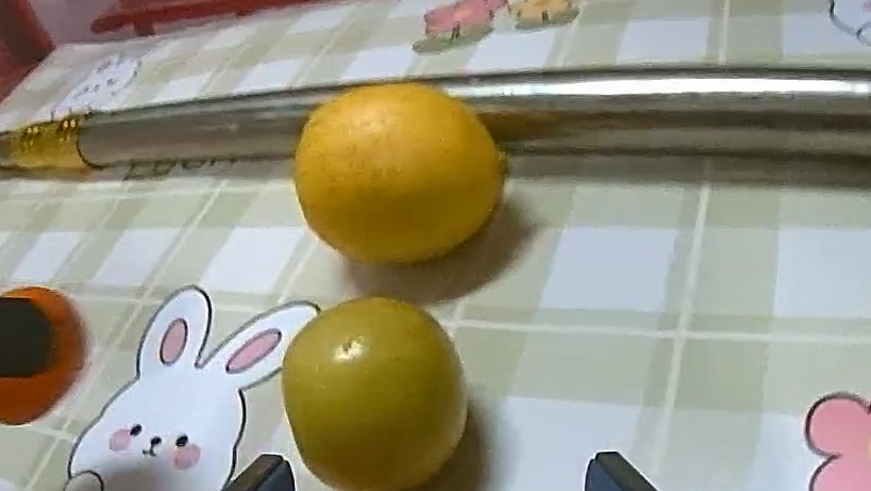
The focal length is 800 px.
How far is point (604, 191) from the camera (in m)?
0.252
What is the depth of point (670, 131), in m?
0.236
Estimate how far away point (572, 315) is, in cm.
22.3
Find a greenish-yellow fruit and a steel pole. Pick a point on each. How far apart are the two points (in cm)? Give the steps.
Greenish-yellow fruit: at (373, 395), depth ≈ 17.7 cm
Steel pole: at (846, 118), depth ≈ 20.7 cm
Gap in the image plane ≈ 15.1 cm
Depth gap = 20.7 - 17.7 = 3.0 cm
Total distance = sqrt(gap in the image plane^2 + depth gap^2) = sqrt(15.1^2 + 3.0^2) = 15.4 cm
